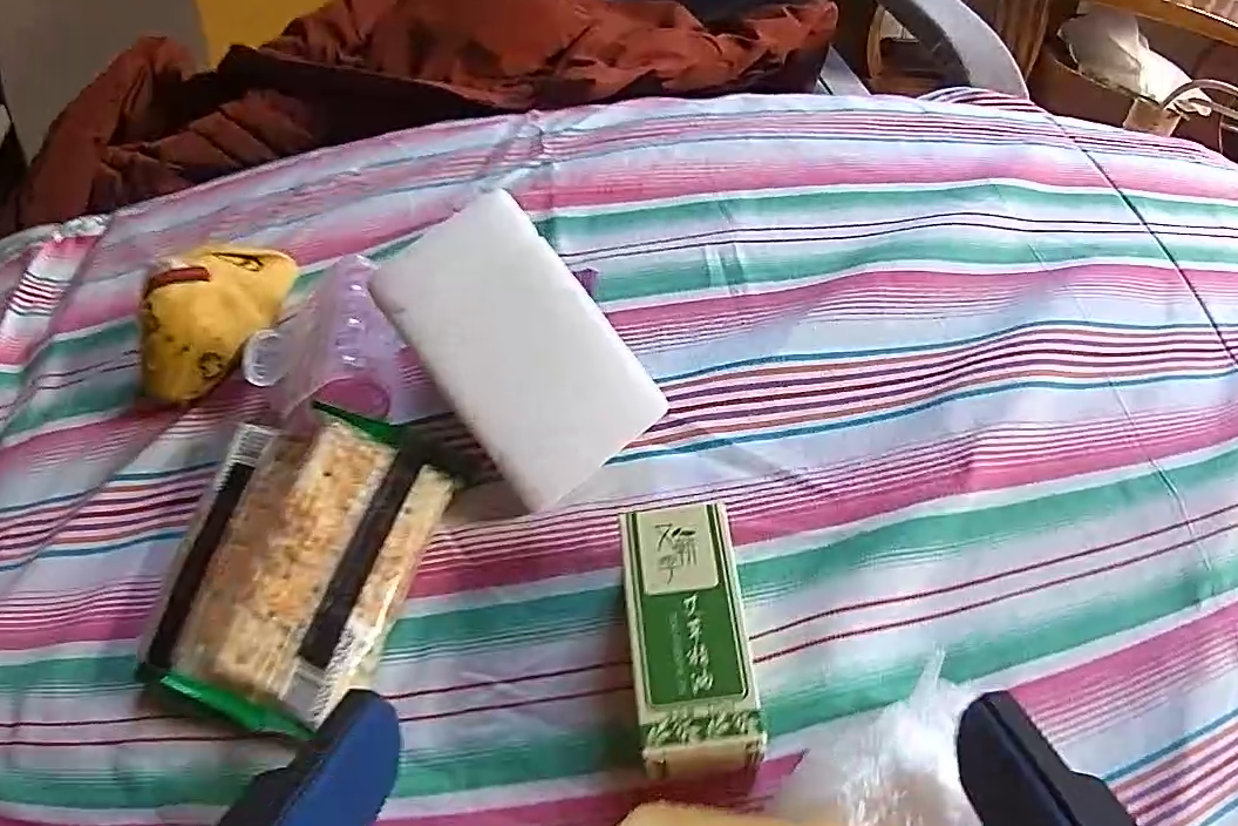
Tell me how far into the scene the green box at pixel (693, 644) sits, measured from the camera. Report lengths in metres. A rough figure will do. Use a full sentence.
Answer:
Seen from the camera, the green box at pixel (693, 644) lies at a depth of 0.18m.
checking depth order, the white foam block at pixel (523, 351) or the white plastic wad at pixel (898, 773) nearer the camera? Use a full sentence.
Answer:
Of the white foam block at pixel (523, 351) and the white plastic wad at pixel (898, 773), nearest the camera position is the white plastic wad.
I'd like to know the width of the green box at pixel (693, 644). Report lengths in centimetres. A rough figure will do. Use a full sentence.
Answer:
Edge to edge, the green box at pixel (693, 644) spans 3cm.
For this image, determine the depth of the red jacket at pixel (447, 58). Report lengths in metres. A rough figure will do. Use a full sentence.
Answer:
The red jacket at pixel (447, 58) lies at roughly 0.41m from the camera.
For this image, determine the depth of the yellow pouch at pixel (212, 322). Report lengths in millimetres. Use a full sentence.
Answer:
Relative to the camera, the yellow pouch at pixel (212, 322) sits at a depth of 233mm.
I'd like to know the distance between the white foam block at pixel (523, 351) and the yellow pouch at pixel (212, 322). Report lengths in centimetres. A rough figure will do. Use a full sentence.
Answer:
The vector from the white foam block at pixel (523, 351) to the yellow pouch at pixel (212, 322) has a length of 13cm.
